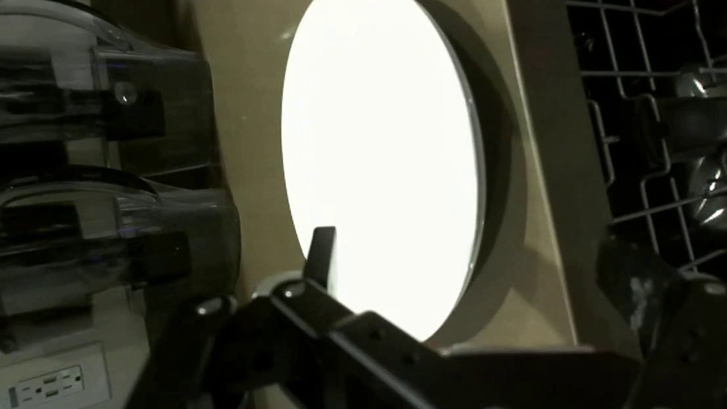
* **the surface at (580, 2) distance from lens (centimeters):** 36
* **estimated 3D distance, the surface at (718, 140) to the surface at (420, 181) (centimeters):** 29
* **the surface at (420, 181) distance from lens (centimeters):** 24
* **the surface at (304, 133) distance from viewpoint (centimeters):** 34
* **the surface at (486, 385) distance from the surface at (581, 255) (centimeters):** 14
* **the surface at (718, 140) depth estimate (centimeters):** 37
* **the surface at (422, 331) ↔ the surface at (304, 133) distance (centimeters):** 17
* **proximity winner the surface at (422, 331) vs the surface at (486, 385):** surface at (486, 385)
